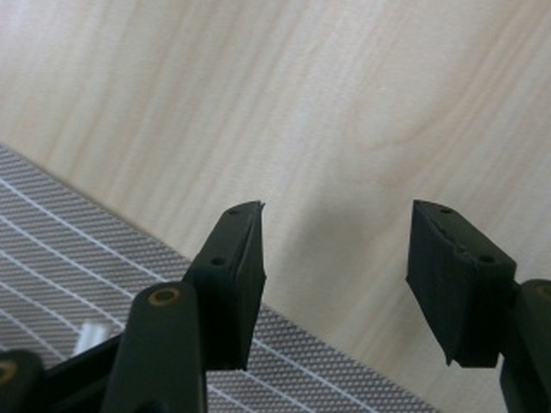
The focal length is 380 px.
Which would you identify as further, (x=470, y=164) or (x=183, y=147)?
(x=183, y=147)

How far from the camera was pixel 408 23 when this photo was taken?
4.93 inches

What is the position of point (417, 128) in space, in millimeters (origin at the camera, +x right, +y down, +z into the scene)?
(49, -27, 126)

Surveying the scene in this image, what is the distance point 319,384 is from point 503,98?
120mm

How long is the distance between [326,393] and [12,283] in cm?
13.8

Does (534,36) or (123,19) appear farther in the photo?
(123,19)

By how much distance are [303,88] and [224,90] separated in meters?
0.030

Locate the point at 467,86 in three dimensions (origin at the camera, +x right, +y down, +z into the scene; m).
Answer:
(0.065, -0.041, 0.121)

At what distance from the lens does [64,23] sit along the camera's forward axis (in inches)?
6.22

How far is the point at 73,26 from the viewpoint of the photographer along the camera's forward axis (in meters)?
0.157

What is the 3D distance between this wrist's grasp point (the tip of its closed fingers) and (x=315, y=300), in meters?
0.037

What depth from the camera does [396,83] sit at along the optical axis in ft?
0.416

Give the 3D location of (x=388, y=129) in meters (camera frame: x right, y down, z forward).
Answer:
(0.040, -0.027, 0.128)

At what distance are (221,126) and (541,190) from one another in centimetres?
11.5

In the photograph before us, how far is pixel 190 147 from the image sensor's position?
14.6 centimetres

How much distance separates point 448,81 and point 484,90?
12 millimetres

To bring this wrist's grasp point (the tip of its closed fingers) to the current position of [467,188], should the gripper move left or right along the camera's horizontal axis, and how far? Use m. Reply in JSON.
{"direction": "right", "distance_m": 0.046}

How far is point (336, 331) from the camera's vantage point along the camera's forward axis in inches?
5.34

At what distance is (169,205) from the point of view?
0.150 meters

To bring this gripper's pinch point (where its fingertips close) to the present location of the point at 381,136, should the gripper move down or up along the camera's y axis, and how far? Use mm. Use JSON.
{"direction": "up", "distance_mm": 32}

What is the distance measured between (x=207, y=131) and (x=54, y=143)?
0.219 ft

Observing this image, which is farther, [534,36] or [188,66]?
[188,66]

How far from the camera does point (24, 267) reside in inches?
6.53

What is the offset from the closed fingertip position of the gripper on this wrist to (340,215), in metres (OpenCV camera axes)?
(0.003, -0.004, 0.021)

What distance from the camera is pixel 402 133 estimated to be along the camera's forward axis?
0.417 feet
